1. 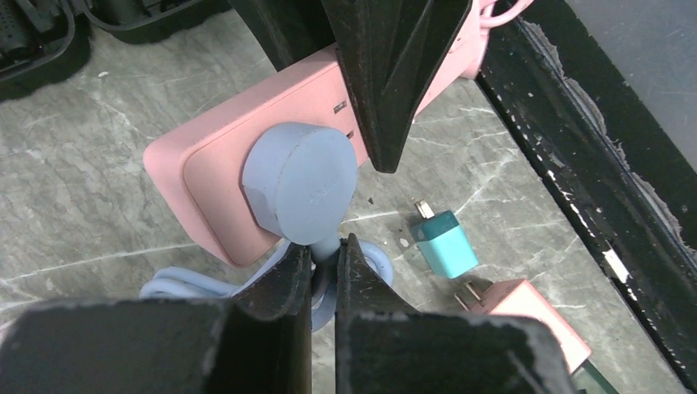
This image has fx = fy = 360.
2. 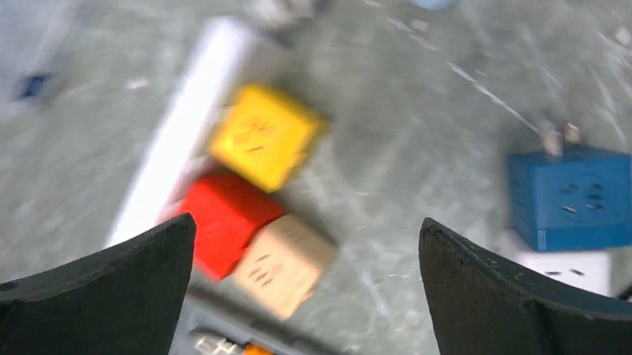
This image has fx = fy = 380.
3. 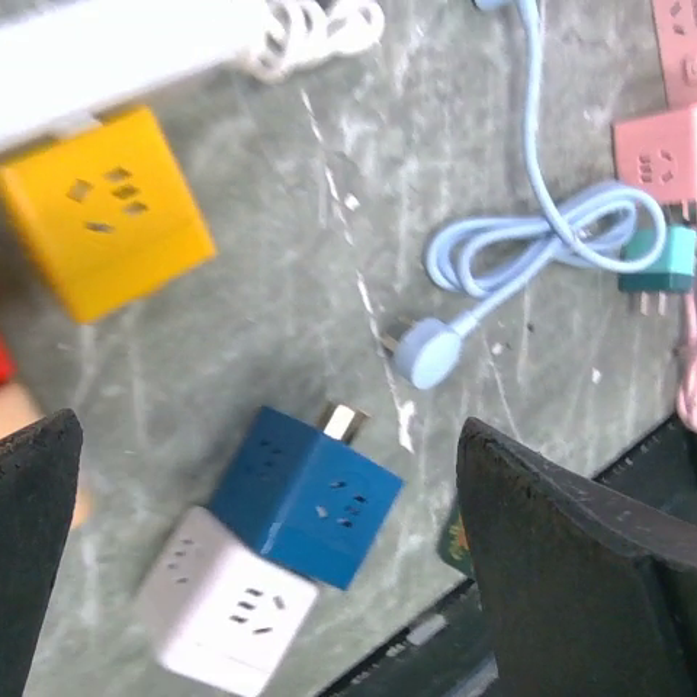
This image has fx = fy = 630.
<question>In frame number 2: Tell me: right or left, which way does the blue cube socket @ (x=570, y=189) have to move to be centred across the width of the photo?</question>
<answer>left</answer>
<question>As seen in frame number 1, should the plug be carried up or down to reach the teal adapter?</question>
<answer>up</answer>
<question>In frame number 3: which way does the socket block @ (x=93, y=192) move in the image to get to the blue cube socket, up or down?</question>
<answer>down</answer>
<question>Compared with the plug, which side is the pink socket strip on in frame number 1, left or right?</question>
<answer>left</answer>
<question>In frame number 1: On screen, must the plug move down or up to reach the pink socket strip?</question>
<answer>up</answer>
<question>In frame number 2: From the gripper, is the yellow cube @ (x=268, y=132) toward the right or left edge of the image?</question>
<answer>left</answer>
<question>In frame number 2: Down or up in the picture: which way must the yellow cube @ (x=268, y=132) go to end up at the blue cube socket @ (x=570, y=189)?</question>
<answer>down</answer>
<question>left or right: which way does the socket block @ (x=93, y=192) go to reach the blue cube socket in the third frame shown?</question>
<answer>right</answer>
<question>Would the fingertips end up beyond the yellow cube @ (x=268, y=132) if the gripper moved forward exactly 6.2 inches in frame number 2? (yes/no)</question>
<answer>yes</answer>
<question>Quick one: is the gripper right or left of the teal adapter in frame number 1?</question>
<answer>left</answer>
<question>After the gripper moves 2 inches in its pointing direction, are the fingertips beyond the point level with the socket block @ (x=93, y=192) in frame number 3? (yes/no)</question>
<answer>no</answer>
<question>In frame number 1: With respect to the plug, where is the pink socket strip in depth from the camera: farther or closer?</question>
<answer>closer</answer>
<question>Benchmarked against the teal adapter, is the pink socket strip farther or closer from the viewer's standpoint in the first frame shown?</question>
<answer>closer</answer>
